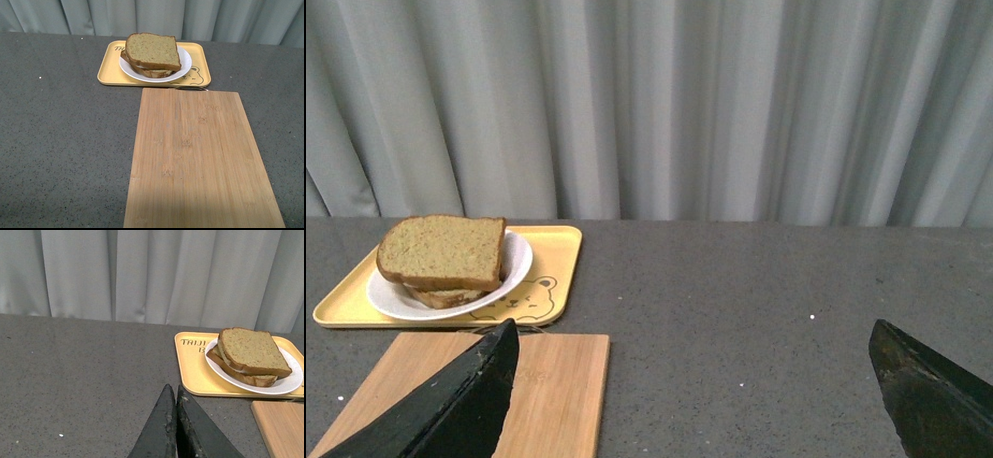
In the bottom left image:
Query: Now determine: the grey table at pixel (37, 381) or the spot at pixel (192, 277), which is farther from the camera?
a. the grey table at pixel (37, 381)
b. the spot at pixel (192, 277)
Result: b.
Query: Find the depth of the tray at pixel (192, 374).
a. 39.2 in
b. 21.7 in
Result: b.
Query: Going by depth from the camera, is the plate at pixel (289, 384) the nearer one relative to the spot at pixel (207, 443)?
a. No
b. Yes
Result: a.
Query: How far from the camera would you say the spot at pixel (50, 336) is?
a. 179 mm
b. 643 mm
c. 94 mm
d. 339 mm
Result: b.
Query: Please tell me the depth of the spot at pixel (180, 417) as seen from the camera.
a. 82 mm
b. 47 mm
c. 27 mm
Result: a.
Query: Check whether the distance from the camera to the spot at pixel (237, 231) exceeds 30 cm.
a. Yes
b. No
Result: a.
